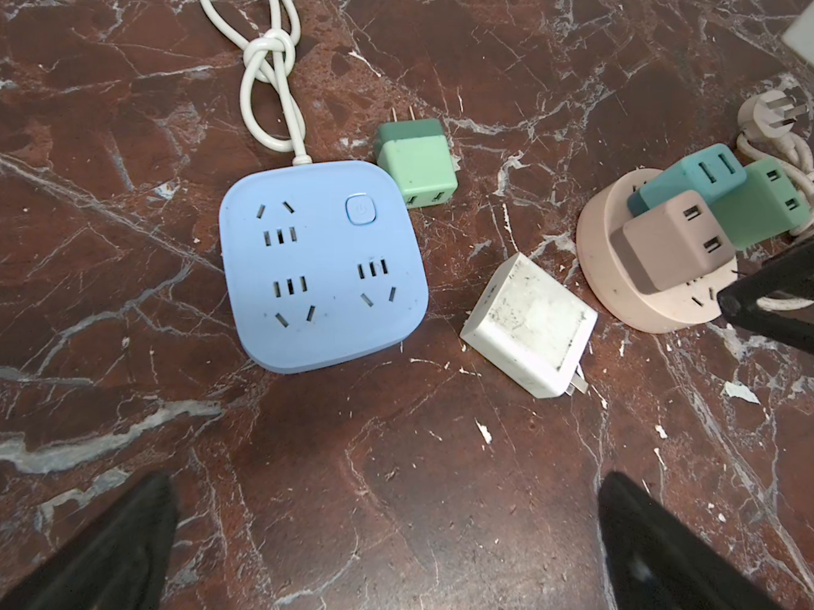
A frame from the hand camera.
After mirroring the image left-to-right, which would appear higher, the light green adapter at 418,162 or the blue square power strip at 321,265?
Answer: the light green adapter
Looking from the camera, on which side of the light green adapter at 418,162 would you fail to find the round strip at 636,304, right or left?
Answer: left
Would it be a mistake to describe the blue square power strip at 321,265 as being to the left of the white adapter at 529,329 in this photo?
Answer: no
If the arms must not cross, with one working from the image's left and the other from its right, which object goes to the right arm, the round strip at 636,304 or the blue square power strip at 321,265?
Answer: the round strip
